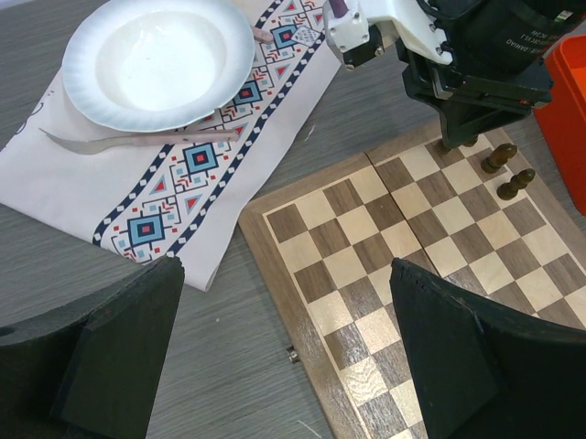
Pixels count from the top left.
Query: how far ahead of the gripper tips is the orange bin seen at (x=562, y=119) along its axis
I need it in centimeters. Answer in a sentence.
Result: Moving straight along its axis, the tool tip reaches the level of the orange bin after 22.9 centimetres.
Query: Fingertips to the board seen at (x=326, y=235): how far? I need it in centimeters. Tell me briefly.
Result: Straight-line range from the fingertips to the board: 18.9 centimetres.
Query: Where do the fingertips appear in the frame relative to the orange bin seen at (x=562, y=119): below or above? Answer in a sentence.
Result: The fingertips appear below the orange bin seen at (x=562, y=119) in the frame.
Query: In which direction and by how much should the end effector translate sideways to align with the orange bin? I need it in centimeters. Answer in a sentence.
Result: With respect to the gripper tips, the lateral displacement of the orange bin is 28.0 centimetres to the right.
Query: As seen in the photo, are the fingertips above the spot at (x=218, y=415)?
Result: Yes.
